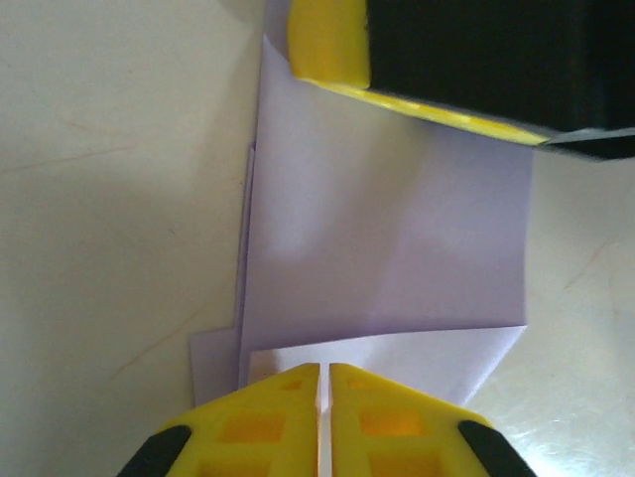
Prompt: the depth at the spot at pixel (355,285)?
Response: Approx. 0.118 meters.

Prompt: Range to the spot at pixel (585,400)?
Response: Approx. 0.180 meters.

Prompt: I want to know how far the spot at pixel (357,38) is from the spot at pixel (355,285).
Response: Approx. 0.069 meters.

